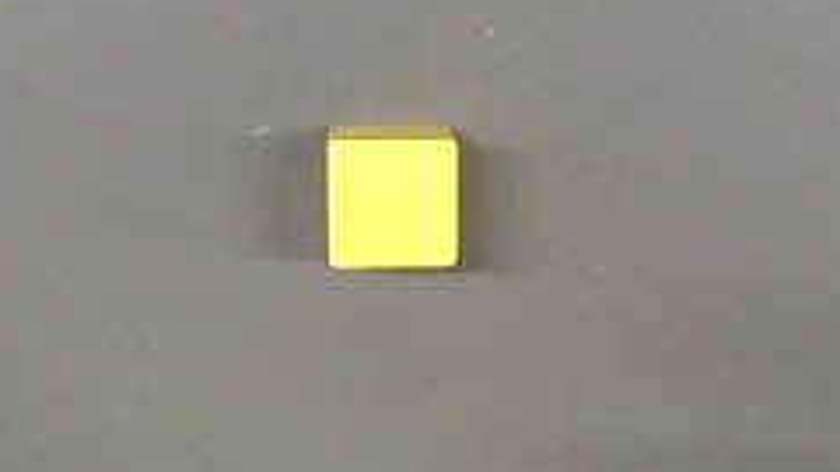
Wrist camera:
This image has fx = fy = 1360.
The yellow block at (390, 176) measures 48 millimeters across.
